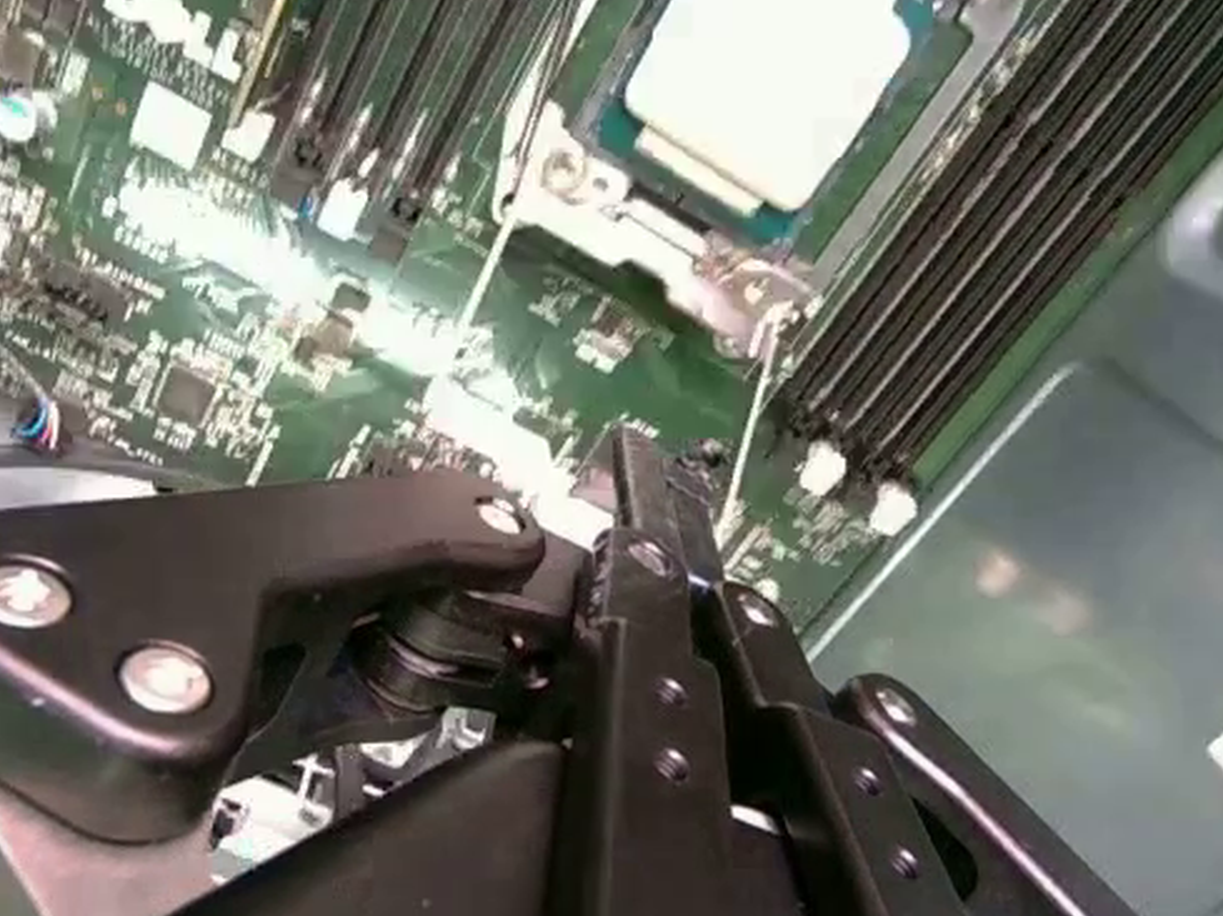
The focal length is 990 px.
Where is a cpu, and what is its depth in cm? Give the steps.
Location: (759, 71)
Edge pixels: (666, 8), (865, 124)
Size in the image = √((865 - 666)² + (124 - 8)²) = 230 px
True size ≈ 4.4 cm
Distance from the camera = focal length × true size / size in the image = 990 × 4.4 / 230 = 18.9 cm
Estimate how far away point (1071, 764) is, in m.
0.170
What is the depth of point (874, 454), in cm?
22.3
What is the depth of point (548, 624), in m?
0.112
